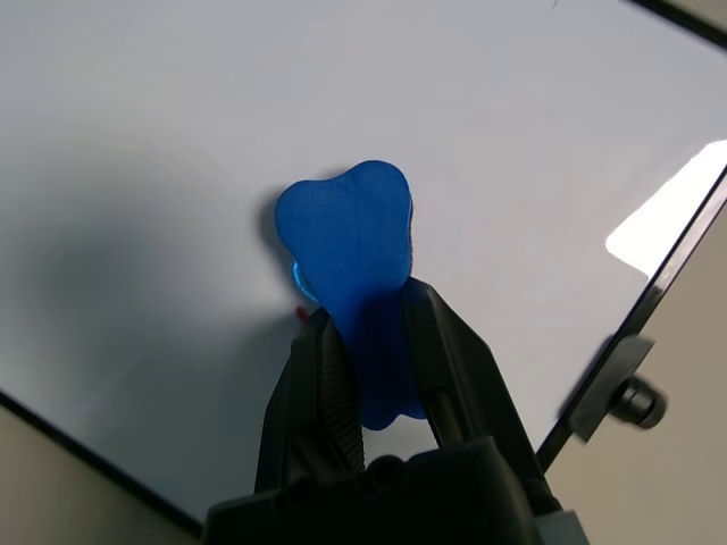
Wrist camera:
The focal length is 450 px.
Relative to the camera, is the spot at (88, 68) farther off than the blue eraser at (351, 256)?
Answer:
Yes
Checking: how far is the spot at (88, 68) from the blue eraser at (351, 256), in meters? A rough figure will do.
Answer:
Close to 0.12 m.
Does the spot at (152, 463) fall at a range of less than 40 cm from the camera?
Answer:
Yes
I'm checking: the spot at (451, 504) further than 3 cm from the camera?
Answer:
Yes
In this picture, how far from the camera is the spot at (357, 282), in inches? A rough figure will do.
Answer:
The camera is 5 in from the spot at (357, 282).
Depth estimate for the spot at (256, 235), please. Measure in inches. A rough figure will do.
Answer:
That's 6 in.
